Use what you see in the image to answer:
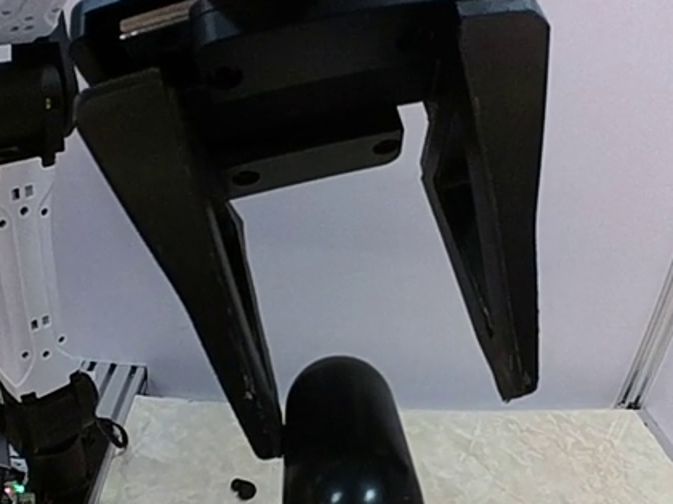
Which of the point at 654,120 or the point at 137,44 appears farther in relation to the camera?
the point at 654,120

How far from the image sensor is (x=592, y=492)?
21.52 inches

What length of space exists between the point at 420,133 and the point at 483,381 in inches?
14.05

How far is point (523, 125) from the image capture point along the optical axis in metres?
0.097

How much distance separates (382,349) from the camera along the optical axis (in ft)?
2.287

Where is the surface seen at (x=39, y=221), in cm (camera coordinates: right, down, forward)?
(-22.0, -2.5, 36.4)

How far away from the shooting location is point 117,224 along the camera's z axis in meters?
0.617

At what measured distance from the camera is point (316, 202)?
2.031ft

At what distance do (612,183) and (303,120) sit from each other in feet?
1.992

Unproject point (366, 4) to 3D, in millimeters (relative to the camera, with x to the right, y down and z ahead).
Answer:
(5, -47, 97)

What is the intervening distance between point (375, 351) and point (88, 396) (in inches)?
14.72

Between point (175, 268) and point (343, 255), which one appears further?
point (343, 255)

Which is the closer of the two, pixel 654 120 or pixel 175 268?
pixel 175 268

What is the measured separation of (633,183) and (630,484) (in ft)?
1.251

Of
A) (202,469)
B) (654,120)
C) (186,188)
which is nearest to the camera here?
(186,188)

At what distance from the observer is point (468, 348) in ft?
2.310

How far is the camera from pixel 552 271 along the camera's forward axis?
67.1cm

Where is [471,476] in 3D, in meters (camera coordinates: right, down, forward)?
(0.153, 0.253, 0.569)

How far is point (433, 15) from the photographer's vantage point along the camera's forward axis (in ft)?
0.333

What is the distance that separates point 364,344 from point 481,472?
220 mm

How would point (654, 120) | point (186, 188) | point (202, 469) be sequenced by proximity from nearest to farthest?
1. point (186, 188)
2. point (202, 469)
3. point (654, 120)

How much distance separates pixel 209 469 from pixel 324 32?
0.531m

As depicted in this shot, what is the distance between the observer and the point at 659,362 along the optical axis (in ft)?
2.332
